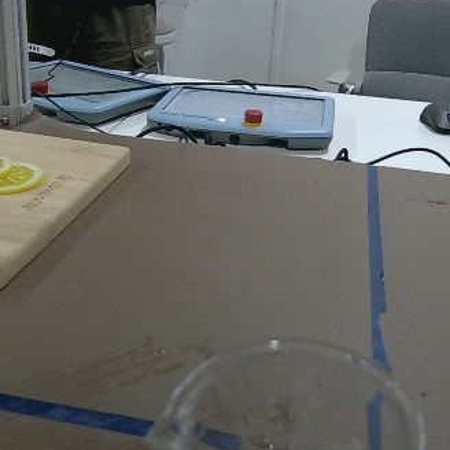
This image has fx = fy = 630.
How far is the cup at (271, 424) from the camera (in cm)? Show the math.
Real size ≈ 13.0 cm
Edges: (154, 424), (421, 424)
Apparent size = 421 − 154 = 267 px
Distance from the camera = focal length × real size ÷ apparent size = 630 × 13.0 ÷ 267 = 30.7 cm
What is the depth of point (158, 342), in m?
0.36
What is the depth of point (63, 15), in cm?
162.0
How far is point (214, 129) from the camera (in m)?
0.97
